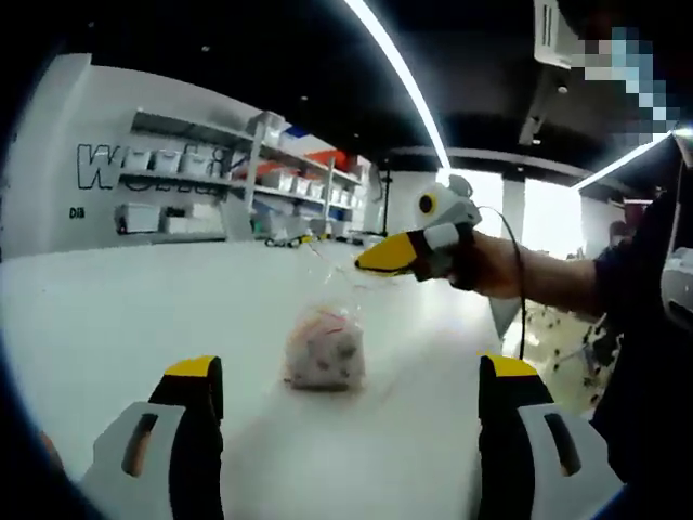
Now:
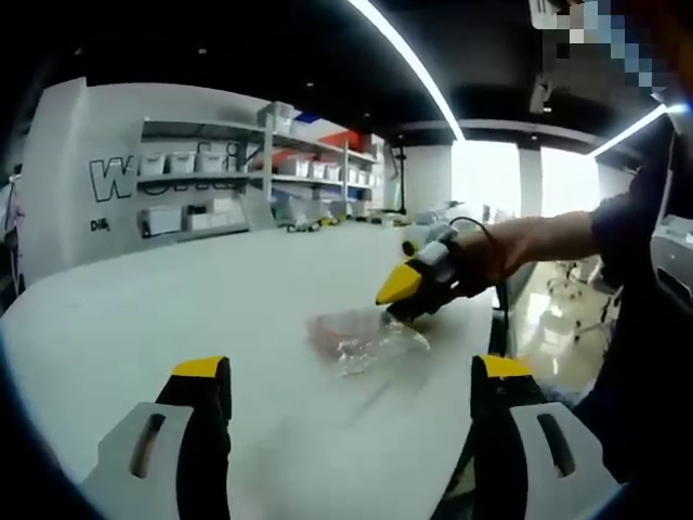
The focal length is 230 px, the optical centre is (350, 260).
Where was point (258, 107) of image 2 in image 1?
[250, 115]
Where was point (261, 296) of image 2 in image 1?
[231, 316]
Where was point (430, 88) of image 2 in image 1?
[423, 113]
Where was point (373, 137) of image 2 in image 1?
[359, 158]
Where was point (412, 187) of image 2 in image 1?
[394, 211]
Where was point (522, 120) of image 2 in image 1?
[510, 152]
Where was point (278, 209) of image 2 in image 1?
[258, 222]
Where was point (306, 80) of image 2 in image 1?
[301, 93]
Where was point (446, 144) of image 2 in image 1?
[431, 171]
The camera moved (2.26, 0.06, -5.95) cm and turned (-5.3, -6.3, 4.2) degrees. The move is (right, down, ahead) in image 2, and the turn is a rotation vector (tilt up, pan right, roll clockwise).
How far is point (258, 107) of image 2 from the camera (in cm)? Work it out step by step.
In image 1: (250, 115)
Lens distortion: too large to triangulate
Estimated depth ~ 255.2 cm
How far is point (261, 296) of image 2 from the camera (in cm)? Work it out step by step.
In image 1: (231, 316)
Lens distortion: too large to triangulate
Estimated depth ~ 35.0 cm
